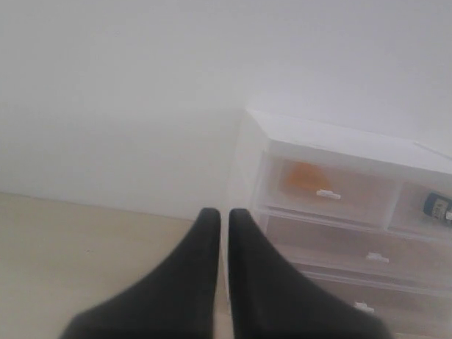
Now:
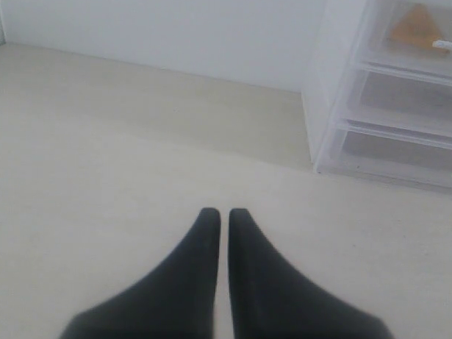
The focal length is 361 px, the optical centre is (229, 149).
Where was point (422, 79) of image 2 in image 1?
[313, 221]
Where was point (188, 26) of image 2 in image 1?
[111, 163]
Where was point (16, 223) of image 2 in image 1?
out of view
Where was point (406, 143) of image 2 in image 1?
[309, 277]
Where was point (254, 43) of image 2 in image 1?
[174, 179]
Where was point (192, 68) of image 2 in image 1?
[112, 201]
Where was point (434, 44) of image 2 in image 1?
[318, 193]
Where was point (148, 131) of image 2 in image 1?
[55, 275]
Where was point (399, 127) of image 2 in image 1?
[301, 263]
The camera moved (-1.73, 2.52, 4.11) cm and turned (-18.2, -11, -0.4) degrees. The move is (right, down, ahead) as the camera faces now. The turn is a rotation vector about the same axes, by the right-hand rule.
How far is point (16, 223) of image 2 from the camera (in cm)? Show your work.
In image 1: out of view, so can't triangulate
Depth by eye ≈ 34.3 cm
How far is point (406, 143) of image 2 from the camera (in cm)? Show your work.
In image 1: (309, 277)
Lens distortion: small
With the camera's turn undone = (309, 277) rotated by (18.2, 11, 0.4) degrees = (379, 162)
Disparity in x = 379 − 406 = -27 px
Pixels from centre = 379 − 229 = 150 px
Depth = (focal length × move right − pixels from centre × move ahead) / disparity = (361 × (-1.73) − 150 × 4.11) / (-27) = (-624.53 − 616.5) / (-27) = -1241.03 / (-27) = 46.0 cm
